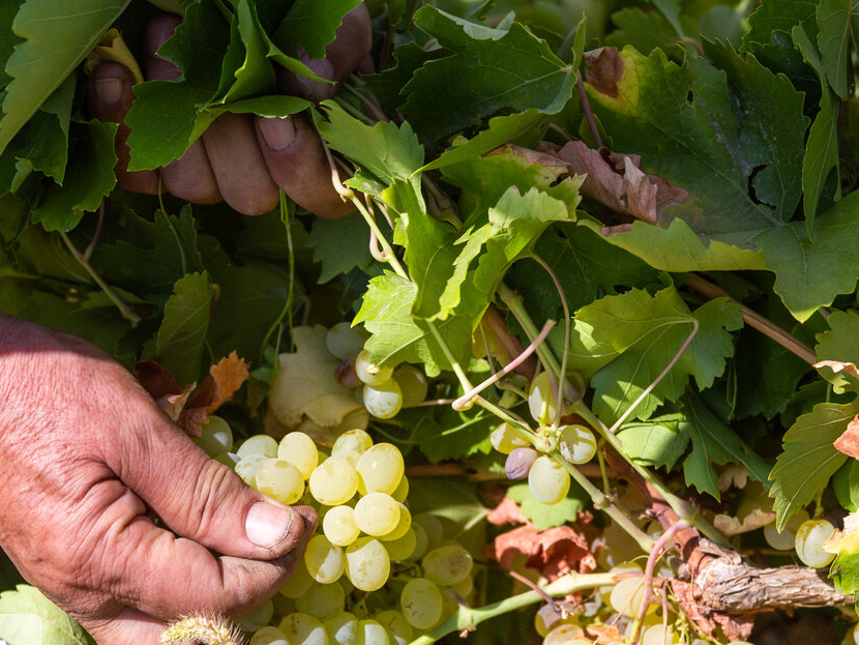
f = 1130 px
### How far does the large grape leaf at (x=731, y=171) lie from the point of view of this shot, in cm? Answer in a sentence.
The estimated depth of the large grape leaf at (x=731, y=171) from the camera is 47.2cm.

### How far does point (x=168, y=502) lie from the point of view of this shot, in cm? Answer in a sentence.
The estimated depth of point (x=168, y=502) from the camera is 46.9cm.

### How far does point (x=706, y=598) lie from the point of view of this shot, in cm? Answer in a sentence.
The estimated depth of point (x=706, y=598) from the camera is 49.4cm.

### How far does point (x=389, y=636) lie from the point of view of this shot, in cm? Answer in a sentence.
The estimated depth of point (x=389, y=636) from the camera is 52.0cm.

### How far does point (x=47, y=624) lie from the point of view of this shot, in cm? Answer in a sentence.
The estimated depth of point (x=47, y=624) from the camera is 53.0cm.

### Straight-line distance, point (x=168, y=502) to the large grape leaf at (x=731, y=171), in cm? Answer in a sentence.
In the real scene, point (x=168, y=502) and the large grape leaf at (x=731, y=171) are separated by 27.2cm, point to point.

